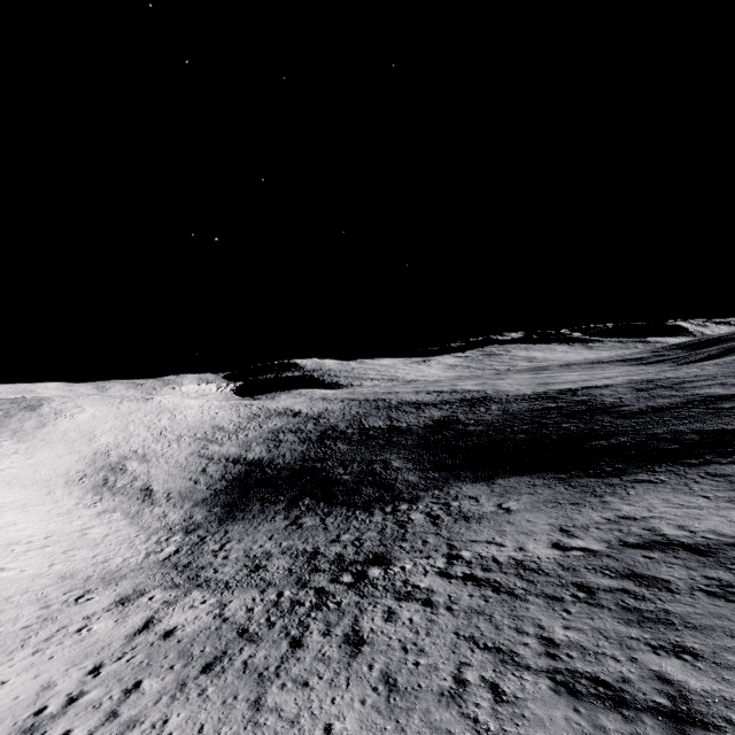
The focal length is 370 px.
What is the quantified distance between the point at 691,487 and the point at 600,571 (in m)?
10.6

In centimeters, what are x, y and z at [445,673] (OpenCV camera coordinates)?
(192, 758, 910)

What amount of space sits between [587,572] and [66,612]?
83.0ft

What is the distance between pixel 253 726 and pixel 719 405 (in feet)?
139

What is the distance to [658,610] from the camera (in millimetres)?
9930

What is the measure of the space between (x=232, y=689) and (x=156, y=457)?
192 feet

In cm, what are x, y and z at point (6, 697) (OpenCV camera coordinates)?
(-1126, 1030, 1146)

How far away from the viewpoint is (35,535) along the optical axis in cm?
3403

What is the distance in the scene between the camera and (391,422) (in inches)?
2724

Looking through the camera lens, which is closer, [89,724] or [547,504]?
[89,724]

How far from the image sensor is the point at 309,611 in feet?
48.7

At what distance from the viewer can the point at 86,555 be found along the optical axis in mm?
31375

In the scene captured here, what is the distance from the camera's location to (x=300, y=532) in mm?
29766

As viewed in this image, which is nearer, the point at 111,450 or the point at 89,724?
the point at 89,724

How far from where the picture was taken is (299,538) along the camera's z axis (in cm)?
2836

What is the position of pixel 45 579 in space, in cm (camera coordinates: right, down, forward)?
(-2271, 1494, 2591)

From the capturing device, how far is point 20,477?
47.8m

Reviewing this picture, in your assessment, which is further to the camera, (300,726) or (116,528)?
(116,528)

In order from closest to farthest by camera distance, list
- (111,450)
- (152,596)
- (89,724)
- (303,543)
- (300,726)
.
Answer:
(300,726) → (89,724) → (152,596) → (303,543) → (111,450)

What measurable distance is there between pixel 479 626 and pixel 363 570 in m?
8.88

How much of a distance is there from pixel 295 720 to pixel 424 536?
48.3 feet

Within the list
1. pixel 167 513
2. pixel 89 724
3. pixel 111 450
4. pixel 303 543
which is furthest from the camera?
pixel 111 450

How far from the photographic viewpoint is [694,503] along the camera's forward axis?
17.0 meters
